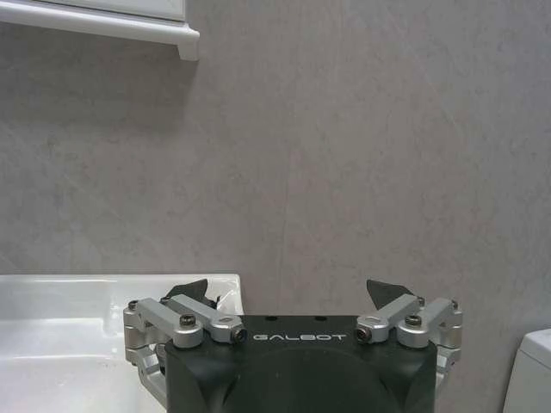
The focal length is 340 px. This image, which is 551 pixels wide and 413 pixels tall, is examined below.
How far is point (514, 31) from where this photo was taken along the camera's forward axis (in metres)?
0.621

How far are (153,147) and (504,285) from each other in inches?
30.95

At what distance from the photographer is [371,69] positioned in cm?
58.5

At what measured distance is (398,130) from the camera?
2.028 feet

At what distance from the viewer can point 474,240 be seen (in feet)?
2.295

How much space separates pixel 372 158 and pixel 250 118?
236 mm

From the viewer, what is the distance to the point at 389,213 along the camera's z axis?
652 millimetres

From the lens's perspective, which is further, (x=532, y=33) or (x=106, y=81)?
(x=532, y=33)

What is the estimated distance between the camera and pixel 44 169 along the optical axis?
1.705 ft

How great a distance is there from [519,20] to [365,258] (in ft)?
1.742

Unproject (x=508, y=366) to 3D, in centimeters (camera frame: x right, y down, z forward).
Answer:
(56.7, 37.7, 78.8)

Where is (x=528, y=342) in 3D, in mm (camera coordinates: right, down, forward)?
(575, 297, 738)

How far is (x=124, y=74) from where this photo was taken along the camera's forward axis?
51.3cm

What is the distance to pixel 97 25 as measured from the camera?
40.0cm

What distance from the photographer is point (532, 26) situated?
0.626m

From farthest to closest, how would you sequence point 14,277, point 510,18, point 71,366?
point 510,18, point 14,277, point 71,366

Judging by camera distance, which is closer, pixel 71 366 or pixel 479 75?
pixel 71 366

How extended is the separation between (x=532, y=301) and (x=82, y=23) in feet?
3.283

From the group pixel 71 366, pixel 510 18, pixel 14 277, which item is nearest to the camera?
pixel 71 366

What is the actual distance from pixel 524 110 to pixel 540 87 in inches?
2.06

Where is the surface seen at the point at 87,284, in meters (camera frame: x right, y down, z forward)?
(-0.301, 0.125, 0.550)

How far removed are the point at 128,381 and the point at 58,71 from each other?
0.457m
